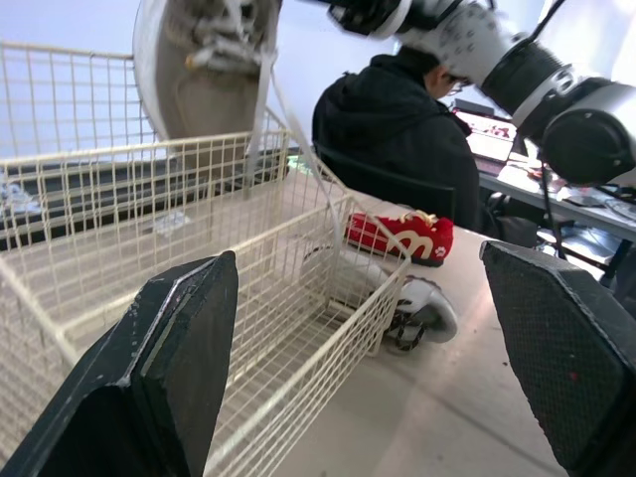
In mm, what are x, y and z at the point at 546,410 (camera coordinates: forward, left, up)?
(75, -43, -33)

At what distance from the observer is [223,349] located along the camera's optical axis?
86 mm

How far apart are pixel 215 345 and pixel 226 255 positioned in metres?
0.022

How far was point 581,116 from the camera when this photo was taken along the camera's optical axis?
0.281 meters

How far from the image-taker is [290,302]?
1.349ft

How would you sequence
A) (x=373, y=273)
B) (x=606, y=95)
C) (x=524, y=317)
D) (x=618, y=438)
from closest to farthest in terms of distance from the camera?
(x=618, y=438) < (x=524, y=317) < (x=606, y=95) < (x=373, y=273)

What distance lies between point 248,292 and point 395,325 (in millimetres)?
151

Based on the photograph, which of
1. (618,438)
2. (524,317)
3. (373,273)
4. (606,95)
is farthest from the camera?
(373,273)

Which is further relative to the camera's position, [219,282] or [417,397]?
[417,397]

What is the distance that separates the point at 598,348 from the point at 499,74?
1.037 ft

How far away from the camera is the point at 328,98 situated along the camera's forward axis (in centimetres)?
91.0

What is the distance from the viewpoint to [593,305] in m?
0.065

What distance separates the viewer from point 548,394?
0.245ft

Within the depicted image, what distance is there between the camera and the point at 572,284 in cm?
7.0

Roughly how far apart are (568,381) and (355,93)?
880 millimetres

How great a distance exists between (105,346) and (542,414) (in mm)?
81

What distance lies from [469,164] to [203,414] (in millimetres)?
875

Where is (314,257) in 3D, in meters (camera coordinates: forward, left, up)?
(0.399, 0.007, -0.019)

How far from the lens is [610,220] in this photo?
0.970 meters

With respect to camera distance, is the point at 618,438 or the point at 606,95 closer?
the point at 618,438

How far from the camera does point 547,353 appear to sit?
0.244 ft

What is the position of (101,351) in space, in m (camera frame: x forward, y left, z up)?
(0.060, 0.034, -0.017)

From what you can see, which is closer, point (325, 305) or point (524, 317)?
point (524, 317)
